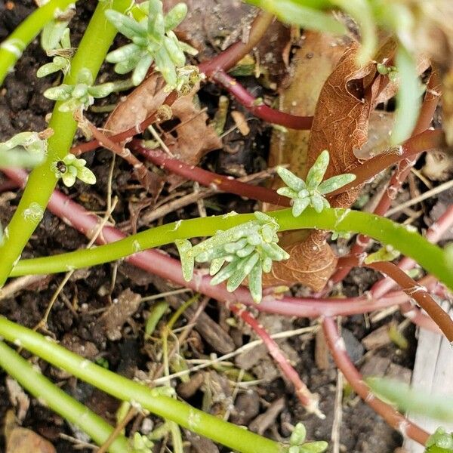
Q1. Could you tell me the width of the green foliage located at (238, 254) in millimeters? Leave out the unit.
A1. 24

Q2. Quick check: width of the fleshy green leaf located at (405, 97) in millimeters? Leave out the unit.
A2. 5

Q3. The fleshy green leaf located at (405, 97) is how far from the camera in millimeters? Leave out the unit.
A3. 195

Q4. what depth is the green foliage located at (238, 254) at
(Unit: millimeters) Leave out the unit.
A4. 233

